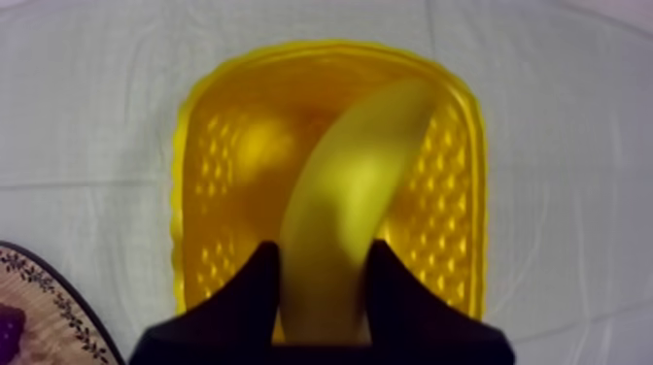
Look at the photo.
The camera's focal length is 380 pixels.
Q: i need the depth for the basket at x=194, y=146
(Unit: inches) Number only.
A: 8
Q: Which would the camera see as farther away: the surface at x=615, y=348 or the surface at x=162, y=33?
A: surface at x=615, y=348
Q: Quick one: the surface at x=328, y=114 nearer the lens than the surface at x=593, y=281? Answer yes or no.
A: Yes.
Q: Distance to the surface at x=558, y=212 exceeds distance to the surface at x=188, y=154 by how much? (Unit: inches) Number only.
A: 6
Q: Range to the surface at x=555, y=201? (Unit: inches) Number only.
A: 13
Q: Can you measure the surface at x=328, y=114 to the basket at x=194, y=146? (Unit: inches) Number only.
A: 5
